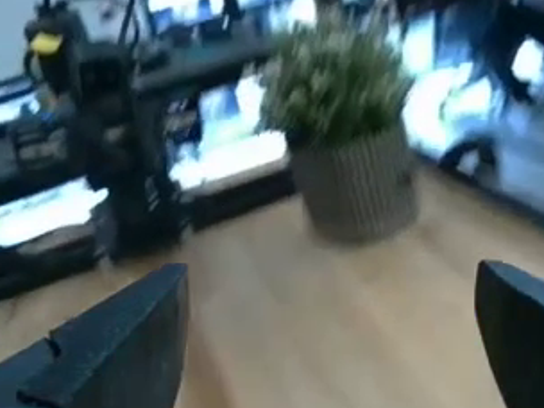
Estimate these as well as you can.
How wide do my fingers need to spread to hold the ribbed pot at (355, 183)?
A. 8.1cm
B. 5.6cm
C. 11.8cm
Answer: C
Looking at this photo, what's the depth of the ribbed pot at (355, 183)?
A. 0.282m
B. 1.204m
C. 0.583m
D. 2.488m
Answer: C
